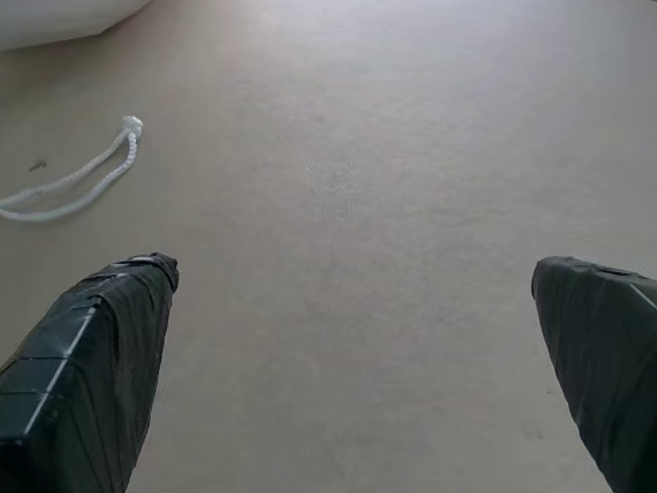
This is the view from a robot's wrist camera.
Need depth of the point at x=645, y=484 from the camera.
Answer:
From where the picture was taken, the point at x=645, y=484 is about 2.8 inches away.
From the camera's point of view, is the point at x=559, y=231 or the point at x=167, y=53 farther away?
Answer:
Out of the point at x=167, y=53 and the point at x=559, y=231, the one further from the camera is the point at x=167, y=53.
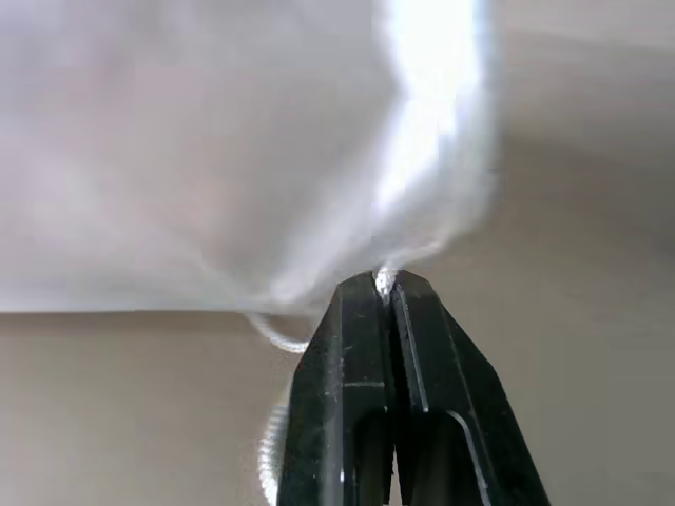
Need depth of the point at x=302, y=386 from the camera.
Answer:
From where the picture was taken, the point at x=302, y=386 is about 2.4 inches away.
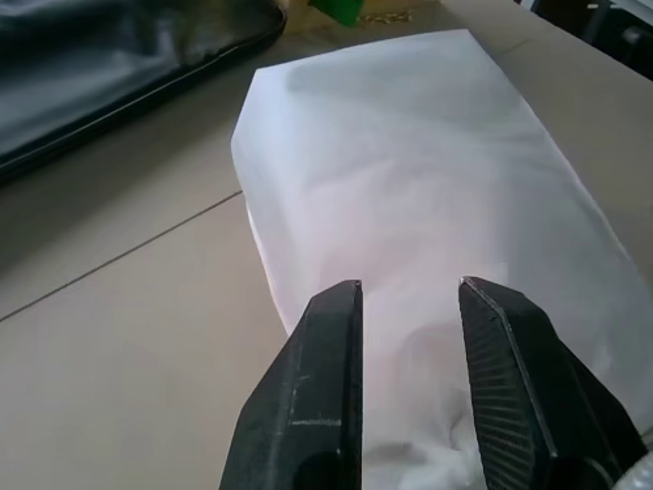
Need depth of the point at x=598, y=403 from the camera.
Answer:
From where the picture was taken, the point at x=598, y=403 is about 2.4 inches away.
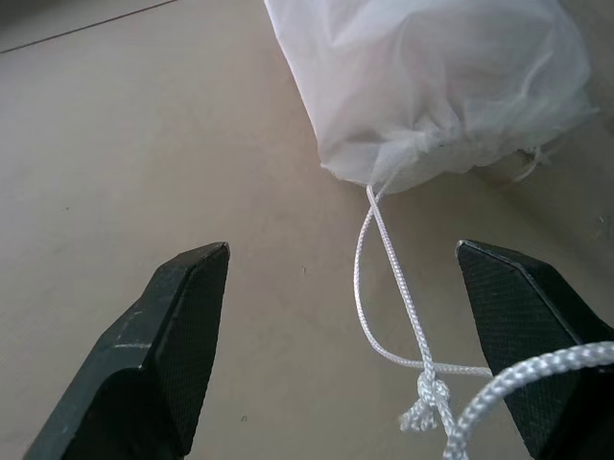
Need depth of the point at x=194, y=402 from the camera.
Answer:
From where the picture was taken, the point at x=194, y=402 is about 2.8 inches away.
